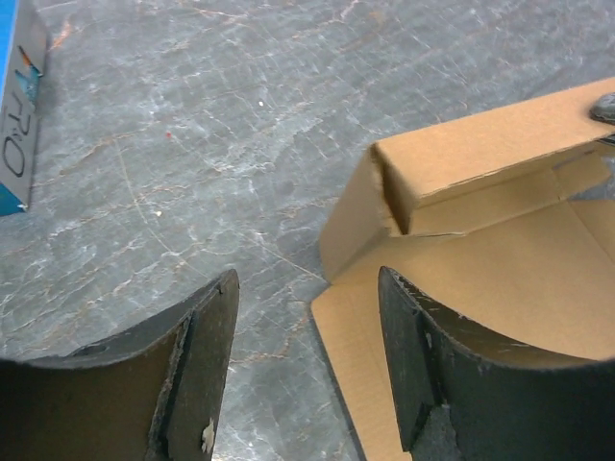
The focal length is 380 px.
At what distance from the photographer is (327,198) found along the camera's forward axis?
0.28 meters

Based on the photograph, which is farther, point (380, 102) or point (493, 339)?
point (380, 102)

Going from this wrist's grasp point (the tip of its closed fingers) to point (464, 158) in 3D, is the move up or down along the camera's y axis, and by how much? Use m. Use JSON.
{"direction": "up", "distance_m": 0.044}

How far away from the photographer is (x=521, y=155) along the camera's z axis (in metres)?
0.13

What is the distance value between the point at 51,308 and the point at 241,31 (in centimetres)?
28.6

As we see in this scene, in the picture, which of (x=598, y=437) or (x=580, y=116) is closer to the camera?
(x=598, y=437)

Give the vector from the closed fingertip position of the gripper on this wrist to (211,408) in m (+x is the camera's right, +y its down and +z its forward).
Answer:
(-0.027, 0.032, -0.041)

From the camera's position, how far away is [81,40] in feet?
1.12

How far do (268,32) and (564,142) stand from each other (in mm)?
305

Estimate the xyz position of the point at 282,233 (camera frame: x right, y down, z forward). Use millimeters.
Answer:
(-22, 2, 267)

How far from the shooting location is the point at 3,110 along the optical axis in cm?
24.9

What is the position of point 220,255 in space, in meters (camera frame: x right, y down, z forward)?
(-0.063, 0.017, 0.258)

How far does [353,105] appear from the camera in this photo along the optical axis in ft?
1.06

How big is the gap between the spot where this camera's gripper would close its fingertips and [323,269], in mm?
105

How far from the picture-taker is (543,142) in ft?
0.44

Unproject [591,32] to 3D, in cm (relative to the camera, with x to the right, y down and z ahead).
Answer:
(28.4, -20.4, 38.2)

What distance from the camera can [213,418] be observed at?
0.11 metres

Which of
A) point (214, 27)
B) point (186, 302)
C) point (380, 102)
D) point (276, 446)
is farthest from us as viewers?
point (214, 27)

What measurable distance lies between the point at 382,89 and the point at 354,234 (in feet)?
0.67

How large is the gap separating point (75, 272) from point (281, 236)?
0.14m

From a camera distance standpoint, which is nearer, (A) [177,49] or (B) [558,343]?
(B) [558,343]

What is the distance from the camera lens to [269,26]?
36.2 centimetres

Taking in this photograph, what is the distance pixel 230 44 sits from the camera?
349 millimetres

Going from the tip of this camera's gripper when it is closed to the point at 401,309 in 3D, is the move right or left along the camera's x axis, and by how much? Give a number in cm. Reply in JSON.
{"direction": "right", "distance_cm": 2.8}

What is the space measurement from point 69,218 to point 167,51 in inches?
6.99

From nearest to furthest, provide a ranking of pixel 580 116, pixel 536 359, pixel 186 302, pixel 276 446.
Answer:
pixel 536 359, pixel 186 302, pixel 580 116, pixel 276 446

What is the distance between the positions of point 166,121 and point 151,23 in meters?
0.12
